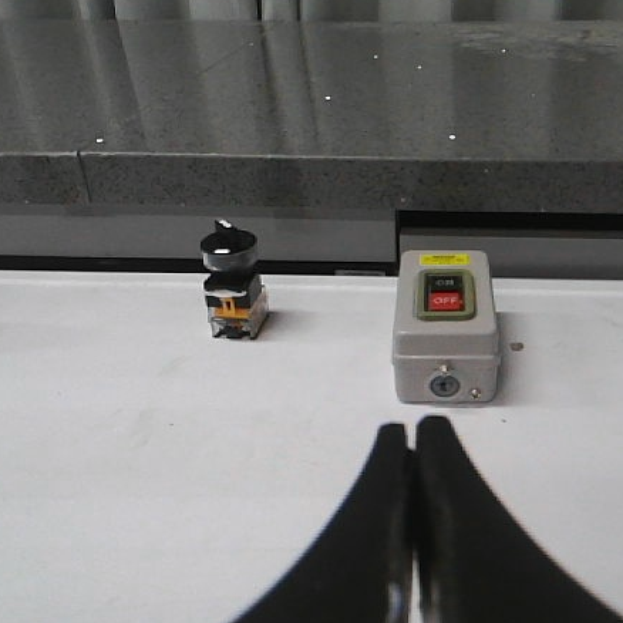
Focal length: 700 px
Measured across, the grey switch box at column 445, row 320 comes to 0.055 m.
